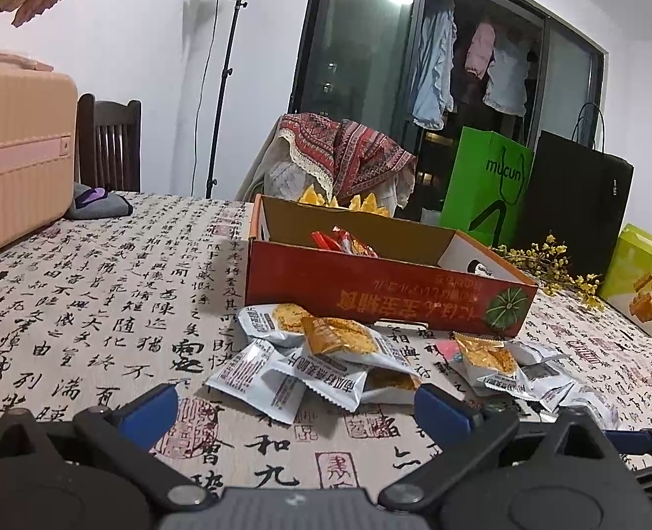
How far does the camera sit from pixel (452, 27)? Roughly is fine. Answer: 8 ft.
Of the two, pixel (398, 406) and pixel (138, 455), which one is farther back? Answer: Pixel (398, 406).
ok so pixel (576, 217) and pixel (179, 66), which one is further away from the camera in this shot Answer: Pixel (179, 66).
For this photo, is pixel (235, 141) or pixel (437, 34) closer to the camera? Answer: Pixel (235, 141).
